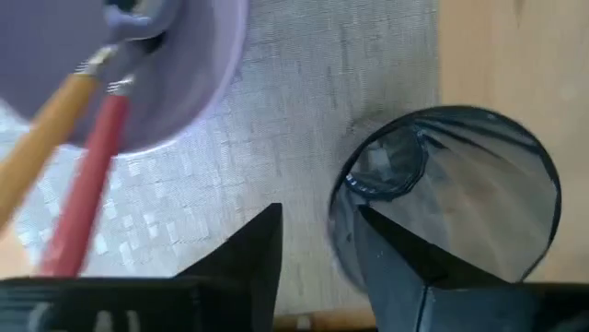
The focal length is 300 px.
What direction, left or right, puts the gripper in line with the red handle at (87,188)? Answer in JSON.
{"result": "left"}
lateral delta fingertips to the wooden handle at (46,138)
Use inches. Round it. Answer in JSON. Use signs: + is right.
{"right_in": -5}
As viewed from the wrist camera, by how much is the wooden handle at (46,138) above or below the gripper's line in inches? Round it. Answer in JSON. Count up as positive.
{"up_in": 1}
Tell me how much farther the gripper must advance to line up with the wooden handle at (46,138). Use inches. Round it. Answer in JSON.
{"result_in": 1}
